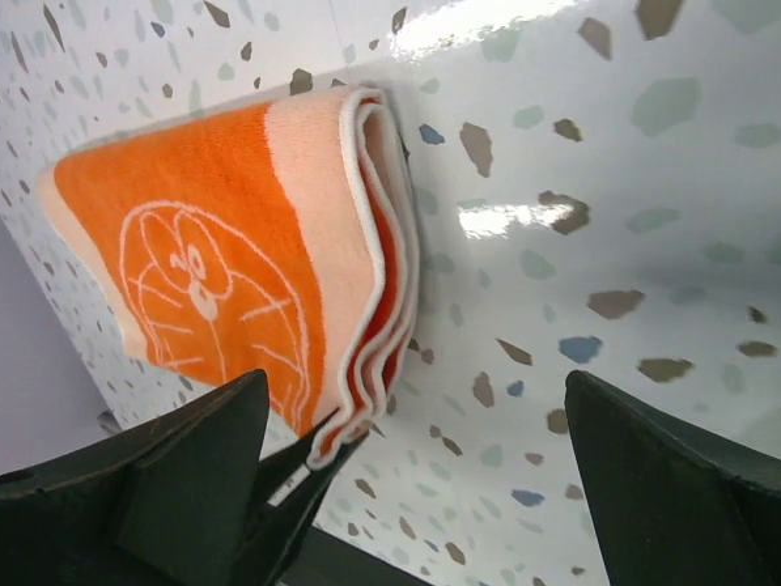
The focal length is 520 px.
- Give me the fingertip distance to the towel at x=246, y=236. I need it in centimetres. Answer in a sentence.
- The towel sits 16.0 cm from the gripper's fingertips.
